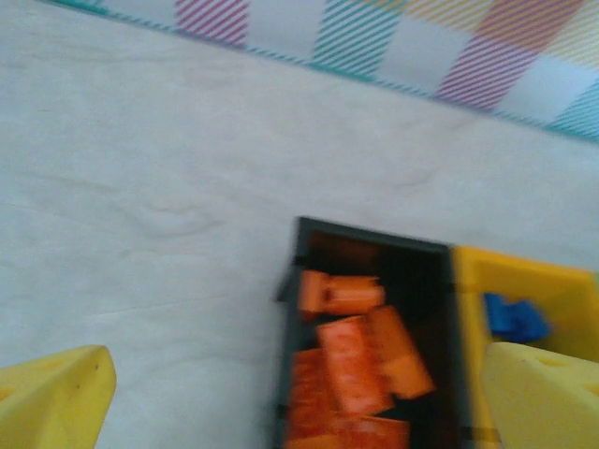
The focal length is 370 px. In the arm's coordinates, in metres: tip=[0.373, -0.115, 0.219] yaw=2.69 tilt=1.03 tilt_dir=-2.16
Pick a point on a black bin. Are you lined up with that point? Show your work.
Black bin: at (285, 374)
Where the gripper would land if lowered straight down: (231, 422)
Error right in the image ≈ 0.022 m
Error up in the image ≈ 0.019 m
Image right, in the arm's axes = (cos(yaw), sin(yaw)) = (cos(2.69), sin(2.69)) = (-0.900, 0.436)
Image up, in the arm's axes = (-sin(yaw), cos(yaw)) = (-0.436, -0.900)
Move = error right × image right + error up × image up = 0.022 × (-0.900, 0.436) + 0.019 × (-0.436, -0.900) = (-0.028, -0.008) m
Goal = tip + move = (0.373, -0.115) + (-0.028, -0.008) = (0.345, -0.123) m
Length of the move = √((-0.028)² + (-0.008)²) = 0.029 m
Lined up (within 0.02 m)? 0.029 ≥ 0.02, so no
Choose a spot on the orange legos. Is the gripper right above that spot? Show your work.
Orange legos: at (360, 360)
Where the gripper would land if lowered straight down: (231, 422)
Error right in the image ≈ 0.085 m
Error up in the image ≈ 0.037 m
Image right, in the arm's axes = (cos(yaw), sin(yaw)) = (cos(2.69), sin(2.69)) = (-0.900, 0.436)
Image up, in the arm's axes = (-sin(yaw), cos(yaw)) = (-0.436, -0.900)
Move = error right × image right + error up × image up = 0.085 × (-0.900, 0.436) + 0.037 × (-0.436, -0.900) = (-0.093, 0.004) m
Goal = tip + move = (0.373, -0.115) + (-0.093, 0.004) = (0.280, -0.111) m
Length of the move = √((-0.093)² + 0.004²) = 0.093 m
Lined up (within 0.02 m)? 0.093 ≥ 0.02, so no
